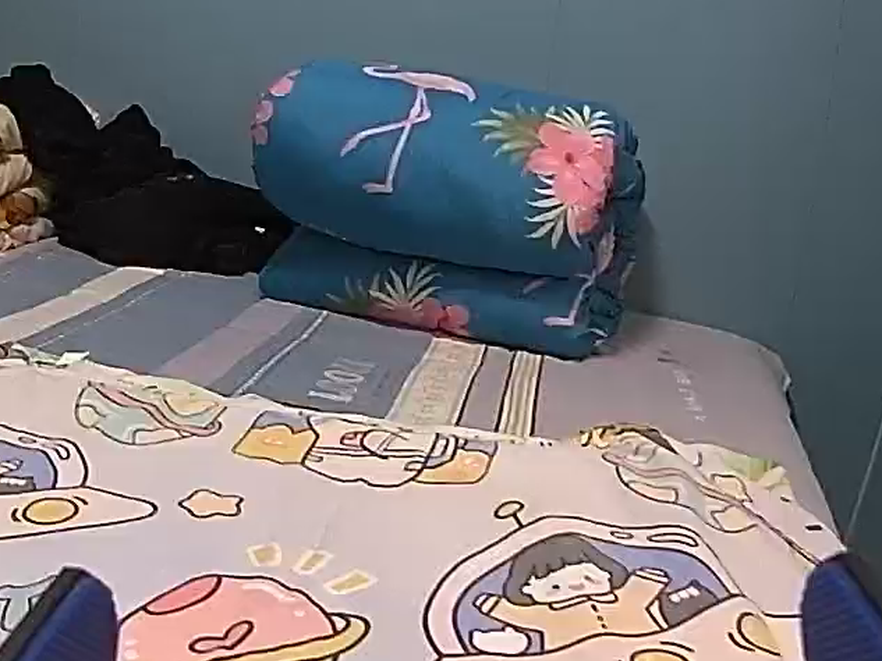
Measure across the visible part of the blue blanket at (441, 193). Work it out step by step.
True span ≈ 30.2 cm
Edge pixels: (430, 256), (462, 79)
Span in the image = √((462 - 430)² + (256 - 79)²) = 180 px
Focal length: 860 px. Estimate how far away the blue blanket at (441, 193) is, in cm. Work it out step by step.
Distance from the camera = focal length · true span / span in the image = 860 · 30.2 / 180 = 144.3 cm
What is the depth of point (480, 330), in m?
1.413
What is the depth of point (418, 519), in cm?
72.9
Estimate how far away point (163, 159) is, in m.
1.852
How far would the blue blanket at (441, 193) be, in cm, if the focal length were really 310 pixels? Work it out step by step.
Distance from the camera = focal length · true span / span in the image = 310 · 30.2 / 180 = 52.0 cm
